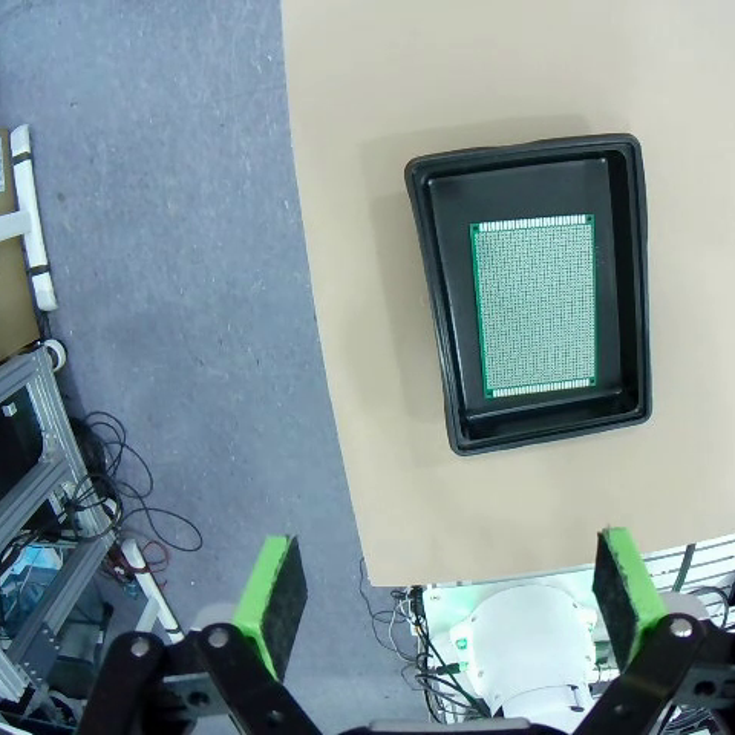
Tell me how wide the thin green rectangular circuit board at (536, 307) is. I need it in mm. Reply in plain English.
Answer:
The thin green rectangular circuit board at (536, 307) measures 78mm across.
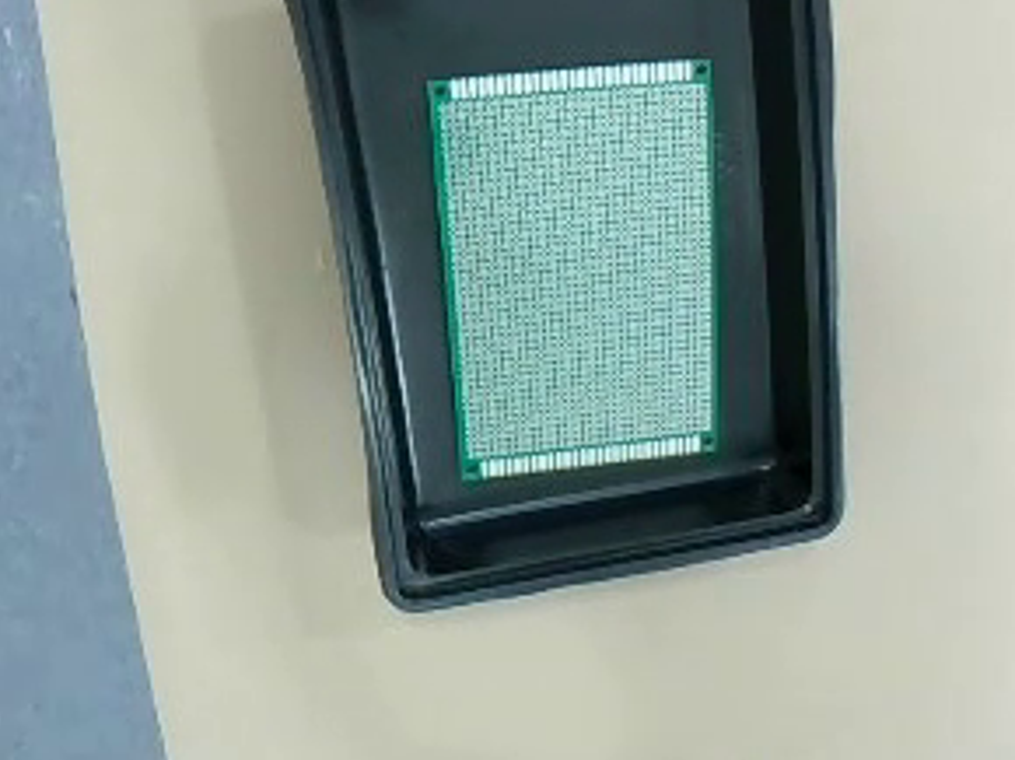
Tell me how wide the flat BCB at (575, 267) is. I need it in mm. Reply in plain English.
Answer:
The flat BCB at (575, 267) measures 78mm across.
